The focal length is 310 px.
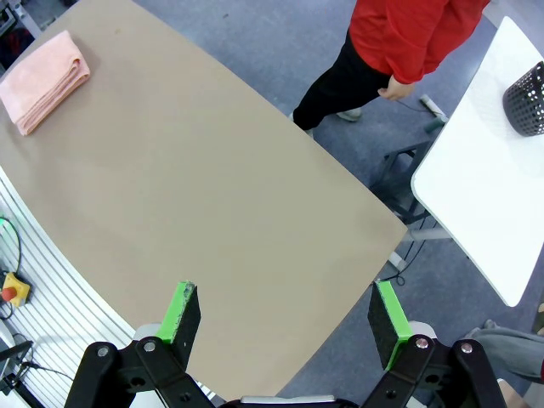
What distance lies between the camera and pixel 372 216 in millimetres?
715

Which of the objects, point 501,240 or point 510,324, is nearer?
point 501,240

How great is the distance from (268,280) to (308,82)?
1.392 metres

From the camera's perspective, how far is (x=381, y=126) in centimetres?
175.5

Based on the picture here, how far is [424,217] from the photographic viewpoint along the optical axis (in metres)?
1.512

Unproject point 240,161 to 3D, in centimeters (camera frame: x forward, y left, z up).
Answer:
(68.7, 7.2, 10.9)

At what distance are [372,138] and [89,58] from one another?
153.4 centimetres

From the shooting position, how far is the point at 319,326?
66.6 centimetres

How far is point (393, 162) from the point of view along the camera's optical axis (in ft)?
5.494

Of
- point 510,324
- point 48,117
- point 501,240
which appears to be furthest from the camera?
point 510,324

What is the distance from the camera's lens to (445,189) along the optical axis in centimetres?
77.0

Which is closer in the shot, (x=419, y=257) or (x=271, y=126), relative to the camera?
(x=271, y=126)

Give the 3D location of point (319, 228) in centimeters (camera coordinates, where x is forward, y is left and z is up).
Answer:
(69.2, -10.5, -4.3)

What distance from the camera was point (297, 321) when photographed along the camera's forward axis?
0.660 metres

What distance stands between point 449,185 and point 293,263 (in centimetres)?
50.0

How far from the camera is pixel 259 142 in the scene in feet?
2.288

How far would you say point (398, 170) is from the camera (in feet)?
5.492

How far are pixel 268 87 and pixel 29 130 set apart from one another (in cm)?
130.9

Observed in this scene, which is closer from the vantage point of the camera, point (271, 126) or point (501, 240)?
point (271, 126)

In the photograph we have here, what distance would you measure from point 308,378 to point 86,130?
1.594 metres

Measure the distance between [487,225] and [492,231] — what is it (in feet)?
0.100

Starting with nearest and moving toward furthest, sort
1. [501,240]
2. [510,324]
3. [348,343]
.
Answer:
[501,240] < [348,343] < [510,324]

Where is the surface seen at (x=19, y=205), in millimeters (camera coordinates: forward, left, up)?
(726, 790, 13)
